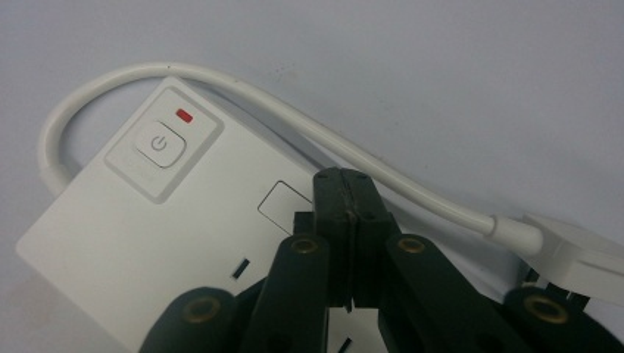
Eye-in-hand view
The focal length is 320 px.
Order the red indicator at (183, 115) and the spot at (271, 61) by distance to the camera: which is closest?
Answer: red indicator at (183, 115)
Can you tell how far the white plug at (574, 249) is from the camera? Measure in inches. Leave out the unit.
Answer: 4.0
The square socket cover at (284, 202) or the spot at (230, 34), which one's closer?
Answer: square socket cover at (284, 202)
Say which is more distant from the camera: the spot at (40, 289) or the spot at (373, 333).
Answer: spot at (40, 289)
